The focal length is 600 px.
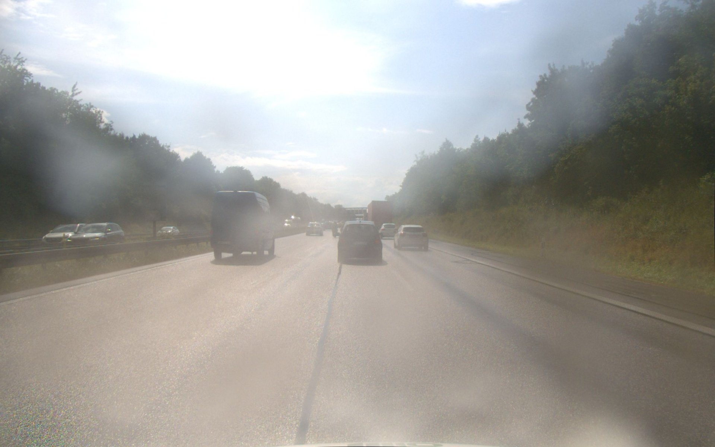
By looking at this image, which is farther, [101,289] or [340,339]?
[101,289]

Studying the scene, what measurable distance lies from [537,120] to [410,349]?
44.8 meters

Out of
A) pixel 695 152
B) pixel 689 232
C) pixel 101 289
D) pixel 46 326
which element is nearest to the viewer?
pixel 46 326

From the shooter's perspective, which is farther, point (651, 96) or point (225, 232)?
point (651, 96)

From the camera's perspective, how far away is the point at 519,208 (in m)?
52.1

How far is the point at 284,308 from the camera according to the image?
10.6m

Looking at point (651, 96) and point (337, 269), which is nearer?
point (337, 269)

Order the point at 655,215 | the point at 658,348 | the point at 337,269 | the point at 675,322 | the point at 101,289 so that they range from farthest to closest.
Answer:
1. the point at 655,215
2. the point at 337,269
3. the point at 101,289
4. the point at 675,322
5. the point at 658,348

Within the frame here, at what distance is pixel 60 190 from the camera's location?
72.9 metres

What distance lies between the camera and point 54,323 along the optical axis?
8901mm

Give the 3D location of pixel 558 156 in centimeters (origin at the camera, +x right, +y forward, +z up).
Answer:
(1327, 4099, 411)

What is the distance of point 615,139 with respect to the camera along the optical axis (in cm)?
3680

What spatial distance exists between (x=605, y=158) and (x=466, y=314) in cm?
3132

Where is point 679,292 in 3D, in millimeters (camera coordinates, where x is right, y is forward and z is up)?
(7204, 13719, -1582)

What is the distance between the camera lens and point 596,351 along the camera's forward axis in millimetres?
7231

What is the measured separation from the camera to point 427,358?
666 centimetres

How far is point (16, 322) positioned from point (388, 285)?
807 cm

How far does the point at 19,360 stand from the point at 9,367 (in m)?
0.37

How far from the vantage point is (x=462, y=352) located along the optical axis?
717cm

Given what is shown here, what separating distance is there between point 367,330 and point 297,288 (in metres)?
5.62

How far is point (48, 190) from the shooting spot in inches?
2708

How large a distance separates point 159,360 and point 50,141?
73.3m

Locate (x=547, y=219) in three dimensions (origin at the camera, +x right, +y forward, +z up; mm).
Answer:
(12868, 41884, 42)
